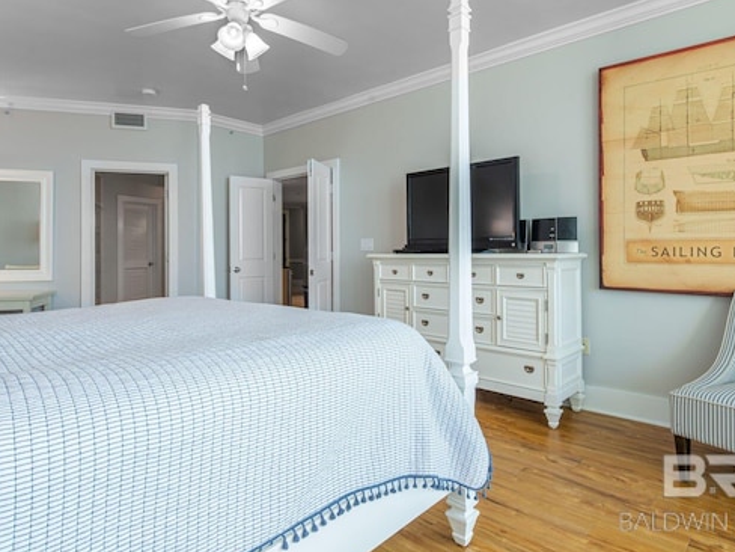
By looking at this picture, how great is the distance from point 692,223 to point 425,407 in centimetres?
216

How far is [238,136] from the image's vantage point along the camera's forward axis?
522cm

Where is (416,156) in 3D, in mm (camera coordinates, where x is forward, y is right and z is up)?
(3950, 421, 1030)

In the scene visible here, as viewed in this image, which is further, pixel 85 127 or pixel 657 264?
pixel 85 127

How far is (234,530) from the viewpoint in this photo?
99cm

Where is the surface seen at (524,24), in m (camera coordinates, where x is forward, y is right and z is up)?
(2.96, 1.03, 1.63)

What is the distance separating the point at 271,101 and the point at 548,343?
11.1 feet

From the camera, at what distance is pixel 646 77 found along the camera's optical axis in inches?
108

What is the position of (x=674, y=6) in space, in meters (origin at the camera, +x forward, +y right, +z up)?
(2.63, 1.78, 1.56)

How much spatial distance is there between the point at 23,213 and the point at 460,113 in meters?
4.39

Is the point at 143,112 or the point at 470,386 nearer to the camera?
the point at 470,386

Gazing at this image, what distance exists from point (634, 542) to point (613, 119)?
2323 millimetres

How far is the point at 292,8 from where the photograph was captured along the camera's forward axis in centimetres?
274

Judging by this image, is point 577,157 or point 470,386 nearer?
point 470,386

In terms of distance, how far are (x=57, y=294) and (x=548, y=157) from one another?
4.51 metres

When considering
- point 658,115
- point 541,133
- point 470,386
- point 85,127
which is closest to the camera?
point 470,386

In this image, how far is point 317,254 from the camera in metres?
4.73

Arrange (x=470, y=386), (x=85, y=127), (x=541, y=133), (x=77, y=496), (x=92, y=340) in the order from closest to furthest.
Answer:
(x=77, y=496) → (x=92, y=340) → (x=470, y=386) → (x=541, y=133) → (x=85, y=127)

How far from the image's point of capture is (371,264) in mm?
4386

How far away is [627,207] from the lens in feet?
9.33

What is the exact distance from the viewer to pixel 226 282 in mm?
5210

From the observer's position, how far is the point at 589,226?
3.03 meters

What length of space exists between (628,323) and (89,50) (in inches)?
161
